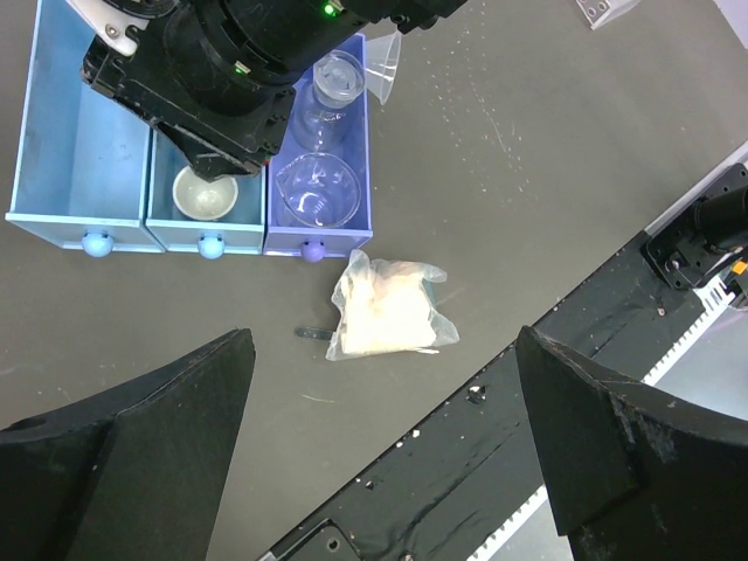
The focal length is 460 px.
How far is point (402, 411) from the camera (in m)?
0.39
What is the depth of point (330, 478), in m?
0.37
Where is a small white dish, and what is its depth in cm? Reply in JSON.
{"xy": [203, 201], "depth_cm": 34.0}
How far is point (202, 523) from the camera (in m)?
0.11
